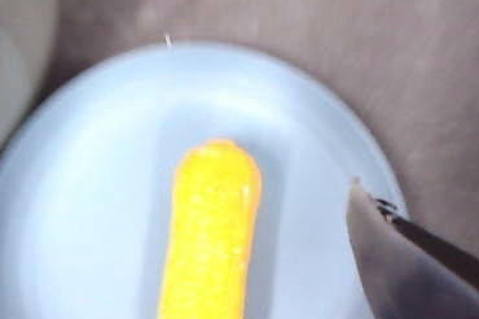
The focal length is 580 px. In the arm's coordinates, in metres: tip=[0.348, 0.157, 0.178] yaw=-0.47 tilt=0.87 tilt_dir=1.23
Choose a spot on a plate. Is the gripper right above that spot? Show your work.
Plate: pixel (75, 201)
Spot straight below the gripper: (205, 300)
Gap right in the picture ≈ -0.068 m
Gap up in the picture ≈ 0.053 m
Picture right, in the arm's axes = (cos(yaw), sin(yaw)) = (cos(-0.47), sin(-0.47)) = (0.892, -0.453)
Picture up, in the arm's axes = (-sin(yaw), cos(yaw)) = (0.453, 0.892)
Move = gap right * picture right + gap up * picture up = -0.068 * (0.892, -0.453) + 0.053 * (0.453, 0.892) = (-0.037, 0.078) m
New position = tip + move = (0.348, 0.157) + (-0.037, 0.078) = (0.311, 0.235) m
Distance to move = sqrt((-0.037)^2 + 0.078^2) = 0.086 m
Lined up (within 0.02 m)? 0.086 >= 0.02, so no
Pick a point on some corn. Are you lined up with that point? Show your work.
Corn: pixel (216, 186)
Spot straight below the gripper: (205, 300)
Gap right in the picture ≈ 0.006 m
Gap up in the picture ≈ 0.046 m
Picture right, in the arm's axes = (cos(yaw), sin(yaw)) = (cos(-0.47), sin(-0.47)) = (0.892, -0.453)
Picture up, in the arm's axes = (-sin(yaw), cos(yaw)) = (0.453, 0.892)
Move = gap right * picture right + gap up * picture up = 0.006 * (0.892, -0.453) + 0.046 * (0.453, 0.892) = (0.026, 0.038) m
New position = tip + move = (0.348, 0.157) + (0.026, 0.038) = (0.374, 0.195) m
Distance to move = sqrt(0.026^2 + 0.038^2) = 0.046 m
Lined up (within 0.02 m)? 0.046 >= 0.02, so no
